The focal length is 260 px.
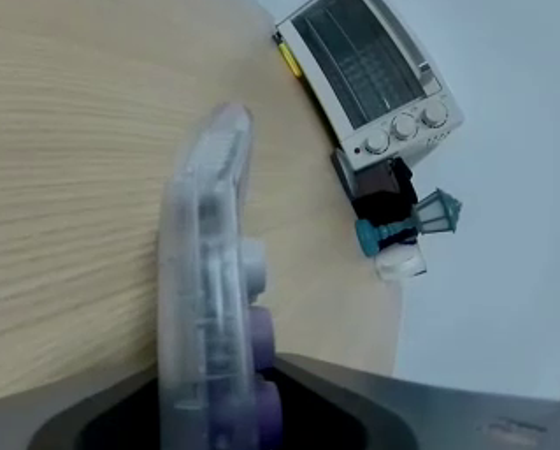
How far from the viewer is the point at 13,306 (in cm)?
5.5

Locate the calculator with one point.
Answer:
(216, 362)

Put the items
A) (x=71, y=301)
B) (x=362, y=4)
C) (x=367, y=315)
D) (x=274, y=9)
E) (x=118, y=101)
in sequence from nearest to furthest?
(x=71, y=301), (x=118, y=101), (x=367, y=315), (x=362, y=4), (x=274, y=9)

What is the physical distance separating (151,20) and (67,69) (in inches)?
5.32

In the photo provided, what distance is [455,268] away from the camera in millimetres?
774

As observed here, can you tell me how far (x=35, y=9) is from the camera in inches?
3.47

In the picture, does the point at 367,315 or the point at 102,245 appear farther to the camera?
the point at 367,315

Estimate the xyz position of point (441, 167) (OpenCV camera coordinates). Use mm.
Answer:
(479, -165, 759)

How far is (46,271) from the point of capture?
0.227ft

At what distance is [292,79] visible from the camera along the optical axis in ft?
1.854

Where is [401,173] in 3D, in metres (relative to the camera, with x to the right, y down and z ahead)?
(0.269, -0.113, 0.586)

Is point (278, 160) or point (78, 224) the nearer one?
point (78, 224)

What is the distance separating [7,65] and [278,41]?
0.675m

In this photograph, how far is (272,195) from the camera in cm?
25.9

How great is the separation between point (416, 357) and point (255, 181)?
2.928 feet

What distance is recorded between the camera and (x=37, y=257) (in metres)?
0.068

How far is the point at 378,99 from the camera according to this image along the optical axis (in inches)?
21.60

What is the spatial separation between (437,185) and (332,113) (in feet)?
1.358
